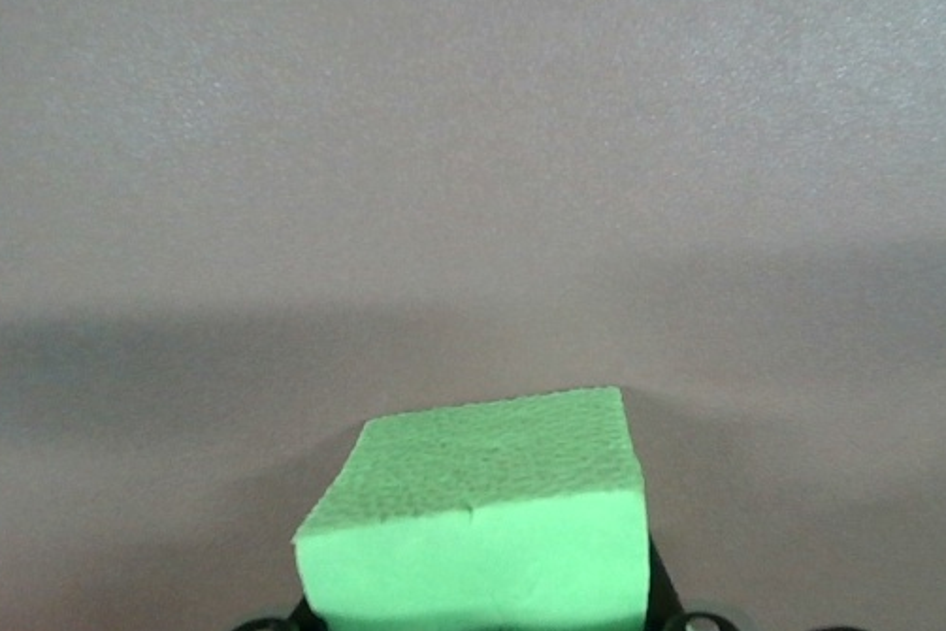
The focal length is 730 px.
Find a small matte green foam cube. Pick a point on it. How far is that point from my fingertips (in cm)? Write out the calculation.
Where the fingertips would meet: at (501, 556), depth ≈ 16.4 cm
Small matte green foam cube: at (475, 547), depth ≈ 11.9 cm
Ahead = object depth − fingertip depth = 11.9 − 16.4 = -4.5 cm
Right of the fingertips ≈ -0.1 cm
Down from the fingertips ≈ -1.8 cm
Total distance = √(ahead² + right² + down²) = √((-4.5)² + (-0.1)² + (-1.8)²) = 4.8 cm
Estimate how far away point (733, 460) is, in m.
0.177
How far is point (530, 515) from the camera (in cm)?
11.8
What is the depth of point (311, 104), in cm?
16.5
